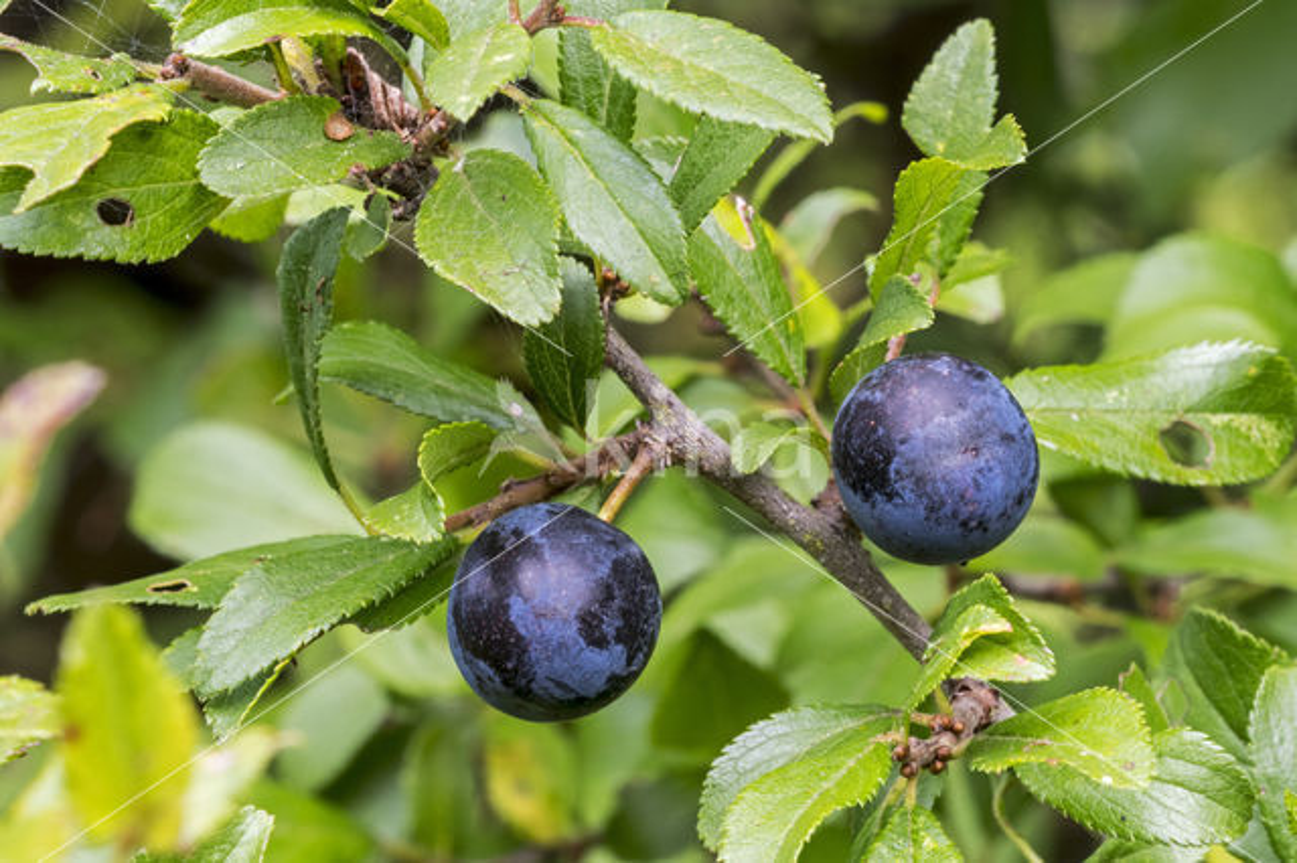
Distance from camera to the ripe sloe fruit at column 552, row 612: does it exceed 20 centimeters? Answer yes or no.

No

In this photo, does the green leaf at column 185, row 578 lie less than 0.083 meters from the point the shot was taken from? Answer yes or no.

No

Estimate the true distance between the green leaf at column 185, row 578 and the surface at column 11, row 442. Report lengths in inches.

About 1.4 inches

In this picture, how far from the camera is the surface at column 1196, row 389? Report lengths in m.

About 0.136 meters

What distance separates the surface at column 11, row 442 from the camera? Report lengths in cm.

About 9.1 centimeters

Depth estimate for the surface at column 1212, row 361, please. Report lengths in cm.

About 13.7 centimeters

